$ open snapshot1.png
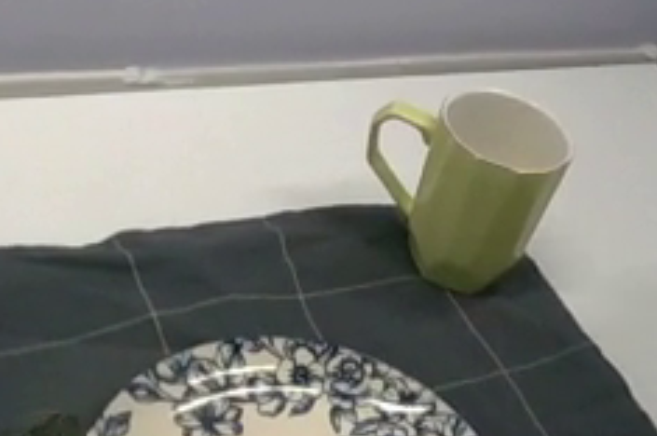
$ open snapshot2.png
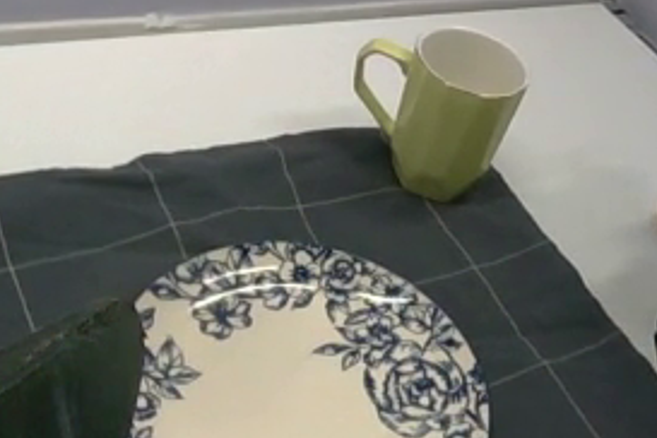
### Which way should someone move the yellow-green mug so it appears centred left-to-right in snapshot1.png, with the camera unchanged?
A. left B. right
A.

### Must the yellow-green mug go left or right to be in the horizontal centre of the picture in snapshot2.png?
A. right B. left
B.

